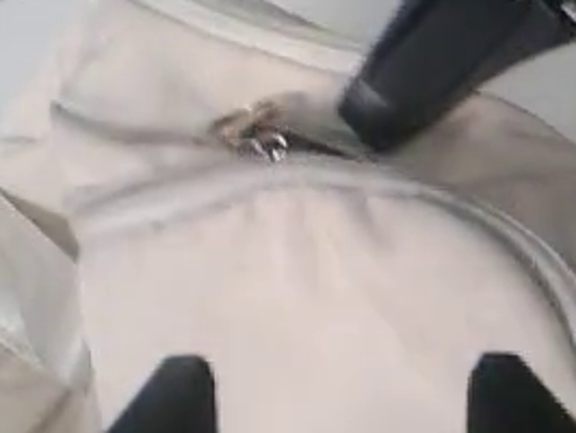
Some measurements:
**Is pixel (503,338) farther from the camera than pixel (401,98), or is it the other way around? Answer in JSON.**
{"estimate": "pixel (401,98)"}

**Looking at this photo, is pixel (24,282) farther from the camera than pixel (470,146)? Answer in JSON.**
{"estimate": true}

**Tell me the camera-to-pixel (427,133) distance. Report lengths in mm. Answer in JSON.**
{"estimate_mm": 317}

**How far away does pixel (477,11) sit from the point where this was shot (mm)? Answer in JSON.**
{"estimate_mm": 296}

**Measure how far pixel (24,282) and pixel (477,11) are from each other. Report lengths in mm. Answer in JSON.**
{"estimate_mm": 238}

